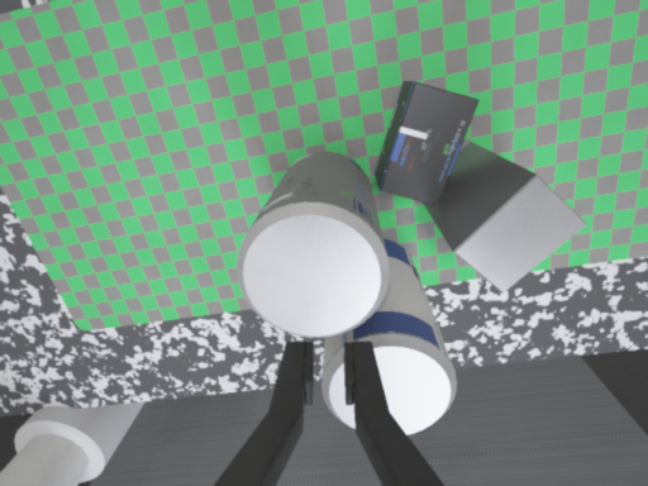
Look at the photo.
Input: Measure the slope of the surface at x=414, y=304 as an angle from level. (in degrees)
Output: 90
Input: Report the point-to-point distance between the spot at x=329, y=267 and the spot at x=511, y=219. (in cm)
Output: 9
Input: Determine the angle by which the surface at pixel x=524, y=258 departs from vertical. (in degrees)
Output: 90
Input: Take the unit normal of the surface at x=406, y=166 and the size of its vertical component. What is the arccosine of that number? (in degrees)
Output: 0
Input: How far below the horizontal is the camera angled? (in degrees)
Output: 66
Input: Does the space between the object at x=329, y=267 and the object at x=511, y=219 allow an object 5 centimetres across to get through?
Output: no
